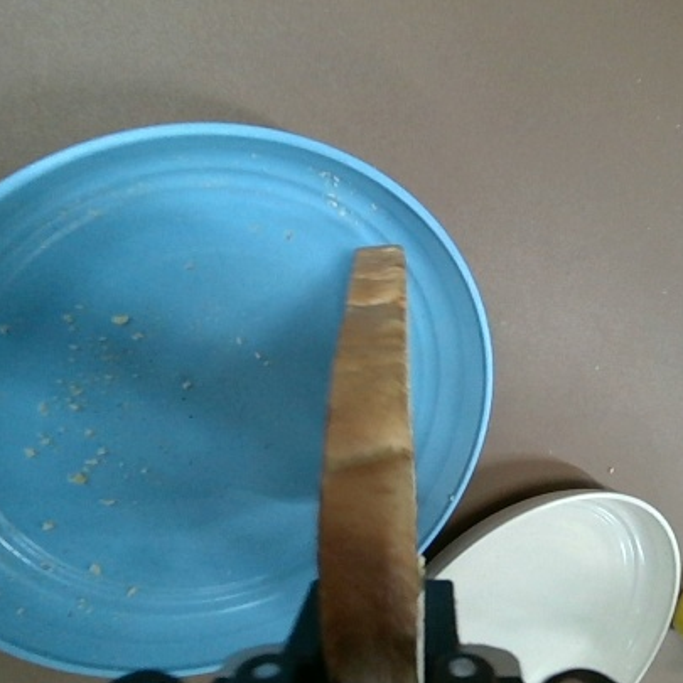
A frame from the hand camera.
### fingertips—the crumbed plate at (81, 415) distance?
0.121m

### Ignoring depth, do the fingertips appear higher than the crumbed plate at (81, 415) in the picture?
no

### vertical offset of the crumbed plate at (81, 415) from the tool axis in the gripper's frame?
0.044m up

